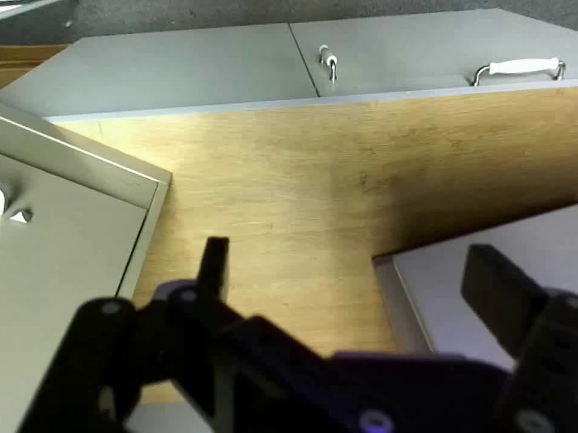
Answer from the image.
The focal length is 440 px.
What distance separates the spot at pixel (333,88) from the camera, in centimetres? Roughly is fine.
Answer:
roughly 71 centimetres
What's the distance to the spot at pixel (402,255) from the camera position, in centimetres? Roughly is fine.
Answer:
roughly 30 centimetres
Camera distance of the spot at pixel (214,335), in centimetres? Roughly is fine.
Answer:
roughly 9 centimetres
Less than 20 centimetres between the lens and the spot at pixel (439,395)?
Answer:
yes
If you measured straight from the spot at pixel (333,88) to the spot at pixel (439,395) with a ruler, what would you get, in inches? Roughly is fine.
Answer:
roughly 26 inches
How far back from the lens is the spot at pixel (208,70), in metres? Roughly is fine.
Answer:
roughly 0.78 metres
